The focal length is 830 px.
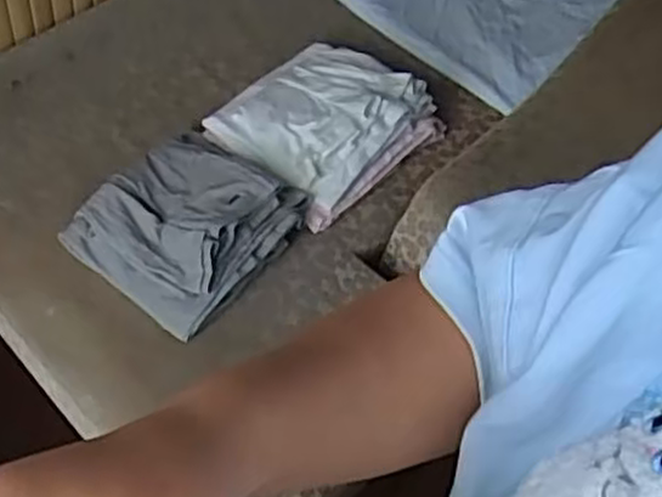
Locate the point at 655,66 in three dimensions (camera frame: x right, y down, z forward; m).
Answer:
(0.471, -0.271, 1.326)

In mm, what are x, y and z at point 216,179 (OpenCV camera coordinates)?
(-165, -100, 1188)

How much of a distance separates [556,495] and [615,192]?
0.10 metres

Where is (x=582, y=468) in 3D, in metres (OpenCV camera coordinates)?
(0.069, 0.062, 0.251)

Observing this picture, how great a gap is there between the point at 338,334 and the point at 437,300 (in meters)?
0.06

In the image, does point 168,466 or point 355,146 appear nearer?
point 168,466

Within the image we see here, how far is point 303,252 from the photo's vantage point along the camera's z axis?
1214 mm

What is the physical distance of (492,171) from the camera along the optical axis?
1.26 meters

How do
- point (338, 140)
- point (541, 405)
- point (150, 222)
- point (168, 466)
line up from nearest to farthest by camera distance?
point (168, 466)
point (541, 405)
point (150, 222)
point (338, 140)

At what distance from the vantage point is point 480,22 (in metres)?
1.64

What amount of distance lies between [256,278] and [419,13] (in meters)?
0.72

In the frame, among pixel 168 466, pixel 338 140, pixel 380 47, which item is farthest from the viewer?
pixel 380 47

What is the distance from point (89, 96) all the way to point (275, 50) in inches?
13.79

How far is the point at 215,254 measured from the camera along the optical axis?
3.581ft

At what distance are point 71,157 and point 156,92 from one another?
0.678 ft

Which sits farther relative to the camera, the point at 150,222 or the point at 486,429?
the point at 150,222

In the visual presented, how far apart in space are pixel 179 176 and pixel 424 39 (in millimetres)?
614

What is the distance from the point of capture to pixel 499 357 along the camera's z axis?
33.0 centimetres

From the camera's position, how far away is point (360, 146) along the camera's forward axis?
50.52 inches

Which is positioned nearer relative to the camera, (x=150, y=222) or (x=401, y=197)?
(x=150, y=222)

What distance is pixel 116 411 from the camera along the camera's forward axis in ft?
3.49

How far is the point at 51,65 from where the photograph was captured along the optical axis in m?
1.44

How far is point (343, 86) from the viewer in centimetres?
131.6
